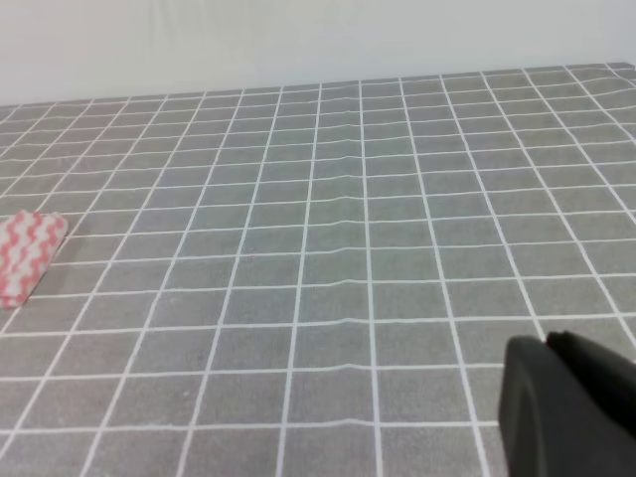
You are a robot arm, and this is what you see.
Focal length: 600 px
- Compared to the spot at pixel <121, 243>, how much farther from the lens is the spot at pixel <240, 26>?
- Estimated 214 mm.
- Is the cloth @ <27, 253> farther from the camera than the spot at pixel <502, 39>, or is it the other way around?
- Farther: the spot at pixel <502, 39>
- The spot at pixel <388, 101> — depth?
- Roughly 654 mm from the viewpoint.
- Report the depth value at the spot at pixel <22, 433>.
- Roughly 311 mm.
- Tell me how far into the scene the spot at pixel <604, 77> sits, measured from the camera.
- The camera is 654 mm from the spot at pixel <604, 77>.
